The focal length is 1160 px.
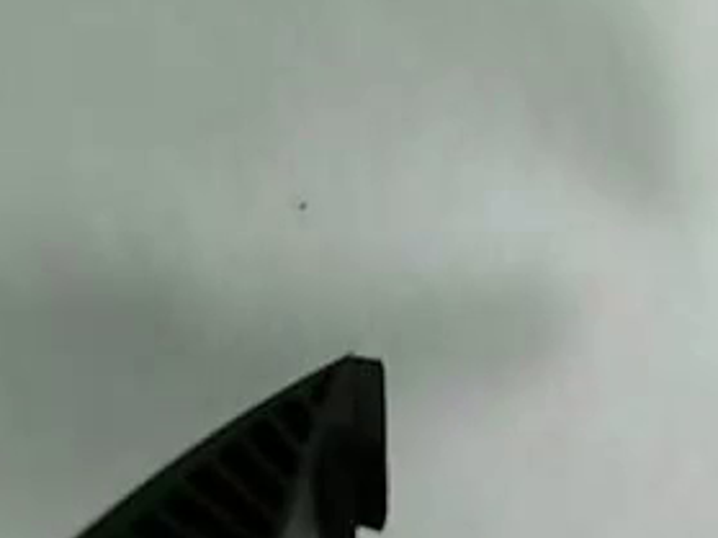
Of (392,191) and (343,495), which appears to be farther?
(392,191)

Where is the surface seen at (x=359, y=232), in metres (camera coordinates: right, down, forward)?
(0.000, -0.005, 0.154)

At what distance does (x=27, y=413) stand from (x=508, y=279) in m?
0.070

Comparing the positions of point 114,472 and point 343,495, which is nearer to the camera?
point 343,495

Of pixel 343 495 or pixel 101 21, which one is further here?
pixel 101 21

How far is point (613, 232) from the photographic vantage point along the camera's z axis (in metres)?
0.149

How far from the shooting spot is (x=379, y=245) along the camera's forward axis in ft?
0.505

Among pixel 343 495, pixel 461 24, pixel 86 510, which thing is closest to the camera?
pixel 343 495

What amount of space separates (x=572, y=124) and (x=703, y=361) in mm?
36

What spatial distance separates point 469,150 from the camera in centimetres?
14.9

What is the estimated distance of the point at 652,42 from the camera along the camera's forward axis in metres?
0.143

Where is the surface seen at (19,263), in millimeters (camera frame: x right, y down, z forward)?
(-46, -1, 162)

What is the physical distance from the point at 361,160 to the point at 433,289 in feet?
0.064

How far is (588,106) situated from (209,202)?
0.168 ft

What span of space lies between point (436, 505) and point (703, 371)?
0.134ft

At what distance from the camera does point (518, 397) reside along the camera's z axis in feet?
0.512

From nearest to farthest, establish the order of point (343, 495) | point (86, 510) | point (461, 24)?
point (343, 495)
point (461, 24)
point (86, 510)

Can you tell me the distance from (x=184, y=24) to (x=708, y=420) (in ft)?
0.283

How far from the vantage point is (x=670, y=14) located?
5.57 inches

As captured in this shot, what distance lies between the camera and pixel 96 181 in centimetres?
15.7

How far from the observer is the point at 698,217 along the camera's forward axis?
14.7 cm

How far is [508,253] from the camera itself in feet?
0.498

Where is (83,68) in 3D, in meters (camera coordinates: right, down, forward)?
(-0.036, -0.026, 0.154)
